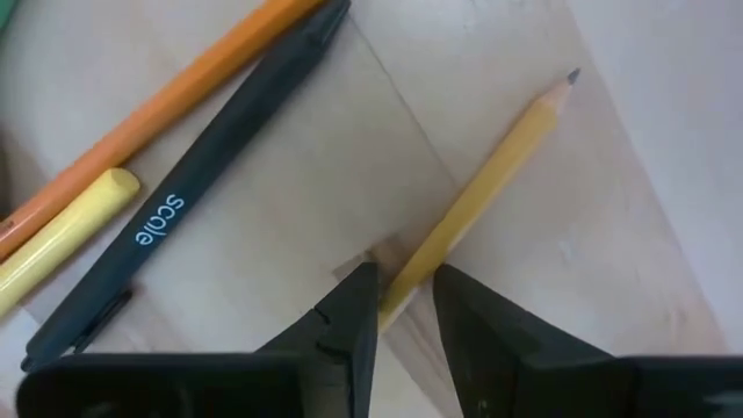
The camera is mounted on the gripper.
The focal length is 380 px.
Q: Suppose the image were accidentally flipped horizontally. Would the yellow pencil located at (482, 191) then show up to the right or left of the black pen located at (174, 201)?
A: left
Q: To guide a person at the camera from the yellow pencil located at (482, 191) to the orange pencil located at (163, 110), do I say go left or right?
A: left
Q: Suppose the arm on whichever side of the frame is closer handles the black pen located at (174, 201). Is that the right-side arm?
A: no
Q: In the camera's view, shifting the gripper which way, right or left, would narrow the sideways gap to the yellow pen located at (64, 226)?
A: left
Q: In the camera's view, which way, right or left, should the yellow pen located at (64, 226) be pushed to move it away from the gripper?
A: left
